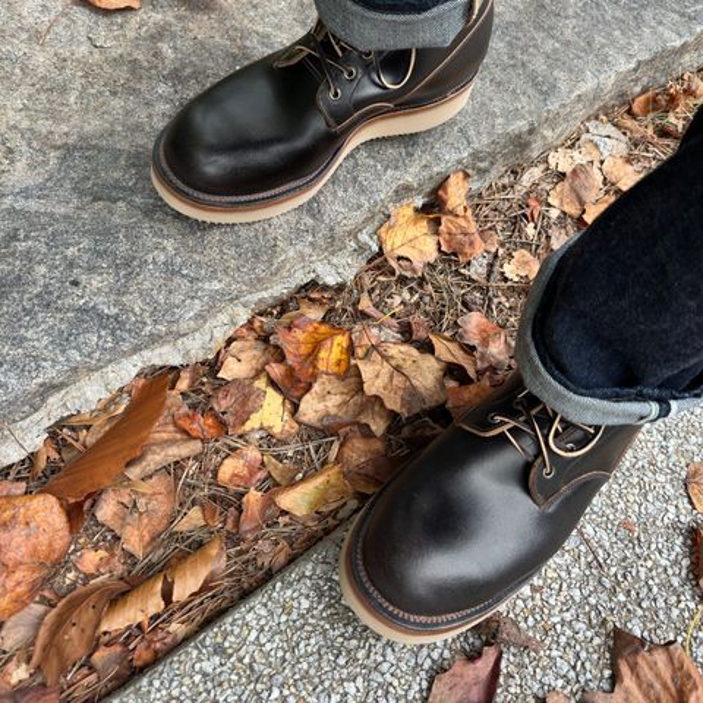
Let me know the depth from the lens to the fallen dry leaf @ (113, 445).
87.1 centimetres
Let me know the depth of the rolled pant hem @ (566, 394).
77.2 centimetres
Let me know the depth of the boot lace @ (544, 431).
83.9 centimetres
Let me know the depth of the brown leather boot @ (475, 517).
83.7 centimetres
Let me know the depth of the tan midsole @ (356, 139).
97.1 centimetres
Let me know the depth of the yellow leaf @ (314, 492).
90.4 centimetres
